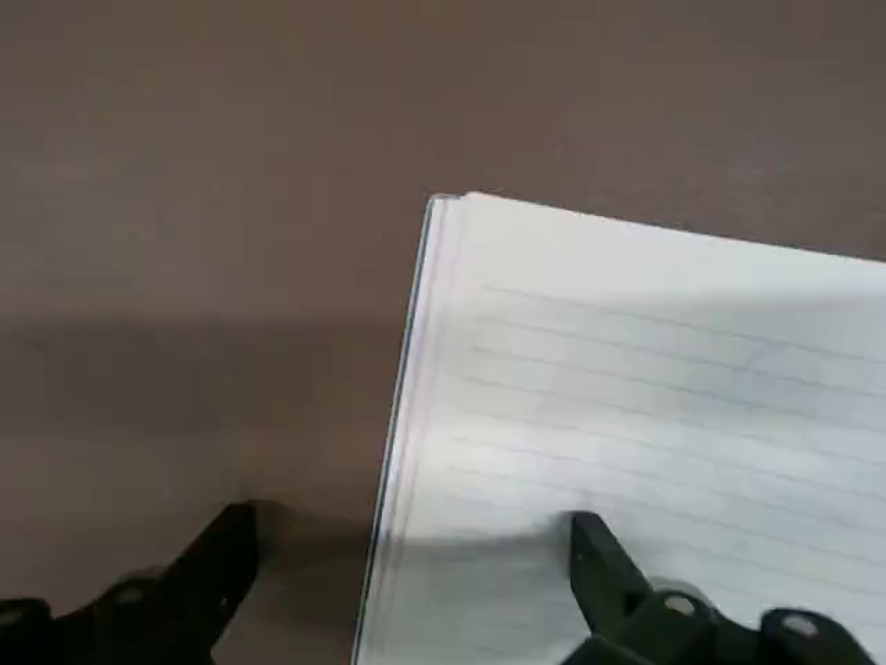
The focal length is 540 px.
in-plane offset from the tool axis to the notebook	Right by 7cm / up by 4cm
